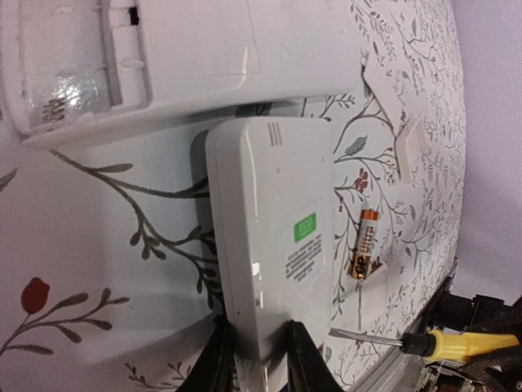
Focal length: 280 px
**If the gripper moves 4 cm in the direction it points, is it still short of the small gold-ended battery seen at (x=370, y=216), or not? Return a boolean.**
True

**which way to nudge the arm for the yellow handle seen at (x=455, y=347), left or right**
Right.

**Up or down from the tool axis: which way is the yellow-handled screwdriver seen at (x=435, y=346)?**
Down.

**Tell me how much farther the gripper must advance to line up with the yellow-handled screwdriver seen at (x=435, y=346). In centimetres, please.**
0.8 cm.

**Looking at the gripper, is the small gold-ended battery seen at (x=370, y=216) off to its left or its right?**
Right.

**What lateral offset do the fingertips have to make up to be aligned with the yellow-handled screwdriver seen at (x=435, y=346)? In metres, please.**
0.099 m right.

